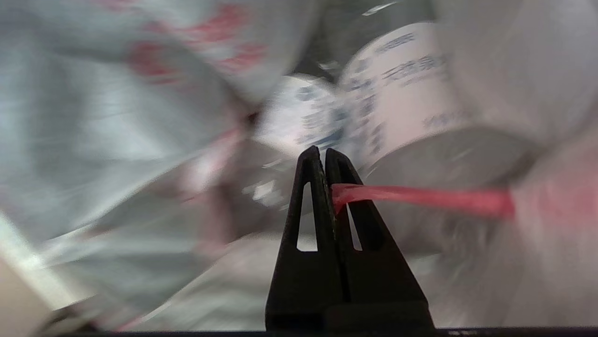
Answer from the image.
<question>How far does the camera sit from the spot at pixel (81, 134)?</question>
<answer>~0.17 meters</answer>
